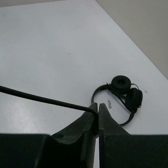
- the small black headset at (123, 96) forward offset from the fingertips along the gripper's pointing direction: 235 mm
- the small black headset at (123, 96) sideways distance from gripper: right: 67 mm
